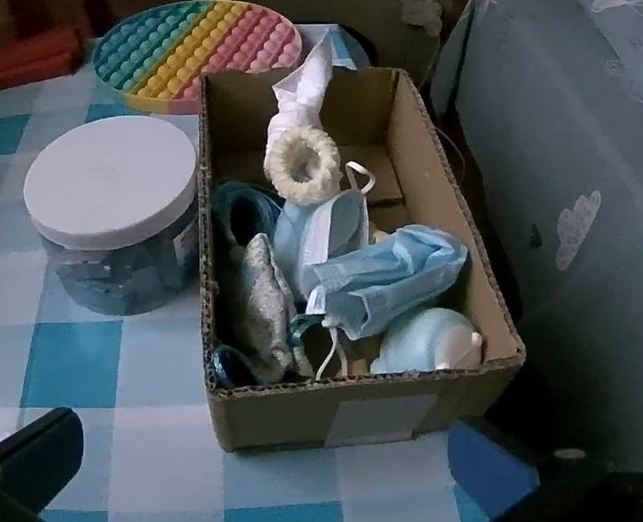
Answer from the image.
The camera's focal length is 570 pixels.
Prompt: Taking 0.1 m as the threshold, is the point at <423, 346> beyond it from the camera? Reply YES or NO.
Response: YES

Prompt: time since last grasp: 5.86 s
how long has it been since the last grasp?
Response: it's been 5.86 s since the last grasp.

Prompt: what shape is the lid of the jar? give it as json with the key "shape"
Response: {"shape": "round"}

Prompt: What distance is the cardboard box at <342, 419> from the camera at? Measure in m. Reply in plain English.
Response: It's roughly 0.251 m from the lens.

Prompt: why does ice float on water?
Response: ice floats because it's less dense than liquid water.

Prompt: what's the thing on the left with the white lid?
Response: a clear plastic jar

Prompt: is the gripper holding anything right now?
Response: no, nothing

